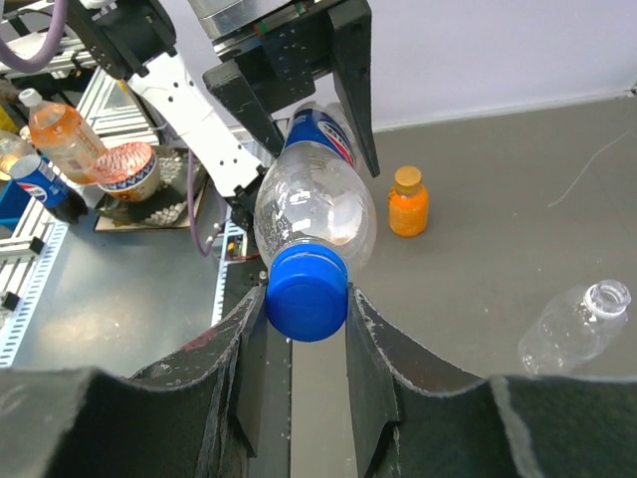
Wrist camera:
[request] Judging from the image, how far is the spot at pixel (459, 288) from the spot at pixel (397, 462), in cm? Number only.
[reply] 55.6
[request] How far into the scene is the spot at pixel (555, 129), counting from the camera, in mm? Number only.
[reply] 726
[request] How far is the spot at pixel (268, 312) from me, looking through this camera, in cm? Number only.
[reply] 13.5
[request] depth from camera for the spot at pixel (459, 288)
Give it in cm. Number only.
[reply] 58.5
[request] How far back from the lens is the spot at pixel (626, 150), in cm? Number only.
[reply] 67.4
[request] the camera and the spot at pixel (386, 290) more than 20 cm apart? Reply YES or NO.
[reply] YES
